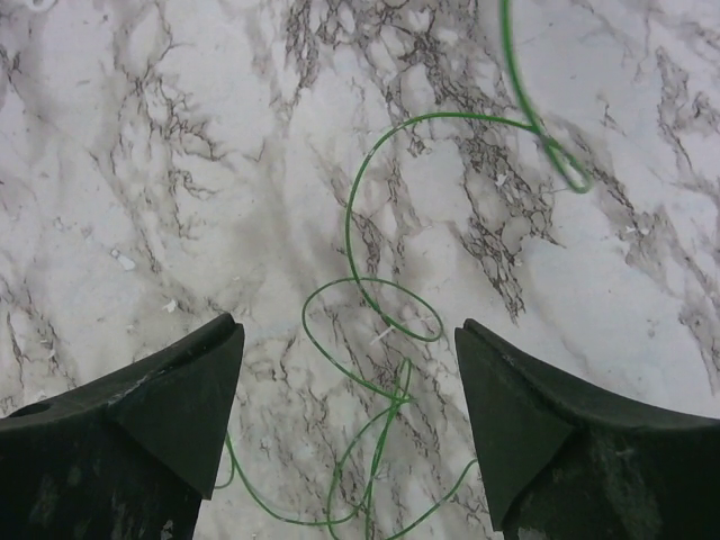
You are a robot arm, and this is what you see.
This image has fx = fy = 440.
Q1. The surface at (287, 392): less than 0.2 m from camera?
A1. no

Q2. If I'm looking through this camera, how far away is the surface at (365, 433) (meters)?
A2. 0.254

Q3. Depth estimate for the surface at (183, 29), please. (Unit: meters)
A3. 0.314

Q4. Which has the larger depth value, the surface at (422, 488) or the surface at (503, 442)?
A4. surface at (422, 488)

Q5. From the camera, how far is the surface at (433, 146) (meters)?
A5. 0.291

Q6. Give the 3D distance separating the surface at (693, 42) and the surface at (183, 29). (Unit: meters)
A6. 0.360

Q7. Please compute the straight-line distance between the surface at (433, 146) and the surface at (287, 392). (Unit: meters)
A7. 0.181

Q8. Is the surface at (693, 42) less than 0.7 m out from the lens?
A8. yes

